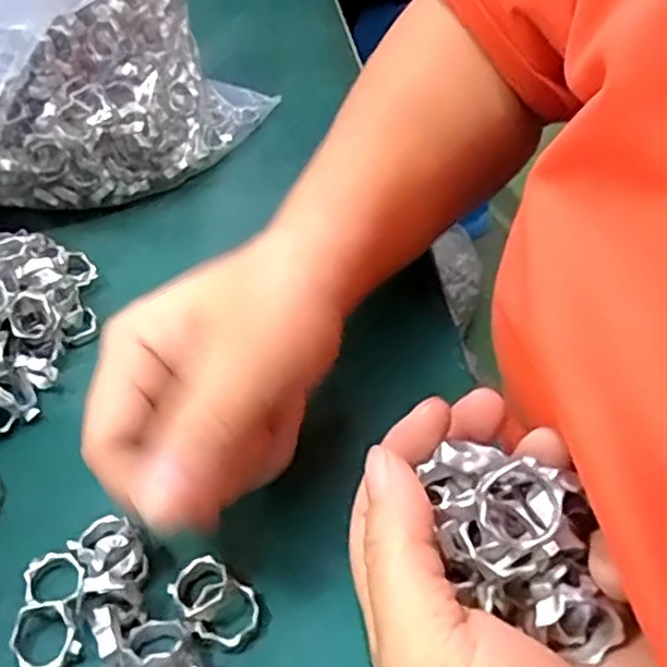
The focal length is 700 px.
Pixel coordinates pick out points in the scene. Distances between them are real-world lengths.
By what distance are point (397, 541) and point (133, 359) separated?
0.09m

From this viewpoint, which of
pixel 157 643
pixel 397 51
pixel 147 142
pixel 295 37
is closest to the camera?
pixel 157 643

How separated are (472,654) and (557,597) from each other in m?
0.03

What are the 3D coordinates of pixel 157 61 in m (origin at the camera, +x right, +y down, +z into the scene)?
(-0.098, -0.150, 0.369)

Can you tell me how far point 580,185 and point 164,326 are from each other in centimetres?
12.9

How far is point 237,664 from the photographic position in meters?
0.22

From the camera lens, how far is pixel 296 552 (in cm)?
25.5

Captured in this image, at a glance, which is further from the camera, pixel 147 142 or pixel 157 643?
pixel 147 142

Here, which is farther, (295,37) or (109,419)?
(295,37)

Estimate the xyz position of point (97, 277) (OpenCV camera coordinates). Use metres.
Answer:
(-0.121, -0.029, 0.341)

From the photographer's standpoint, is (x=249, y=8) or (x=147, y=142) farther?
(x=249, y=8)

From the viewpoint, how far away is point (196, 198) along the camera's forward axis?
16.03 inches

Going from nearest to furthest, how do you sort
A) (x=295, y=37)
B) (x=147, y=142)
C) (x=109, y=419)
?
(x=109, y=419), (x=147, y=142), (x=295, y=37)

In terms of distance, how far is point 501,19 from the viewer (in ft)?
0.92

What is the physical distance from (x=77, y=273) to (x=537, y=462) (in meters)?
0.24

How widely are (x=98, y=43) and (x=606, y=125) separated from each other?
0.26 m

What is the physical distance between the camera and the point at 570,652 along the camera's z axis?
0.646 ft

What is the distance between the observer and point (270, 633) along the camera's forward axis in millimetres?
230

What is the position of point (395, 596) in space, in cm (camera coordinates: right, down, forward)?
(1.3, 6.3, 17.6)

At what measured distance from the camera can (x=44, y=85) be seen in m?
0.34

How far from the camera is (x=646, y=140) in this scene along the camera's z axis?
19.4 cm

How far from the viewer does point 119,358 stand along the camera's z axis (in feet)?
0.69

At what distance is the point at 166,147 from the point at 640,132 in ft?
0.86
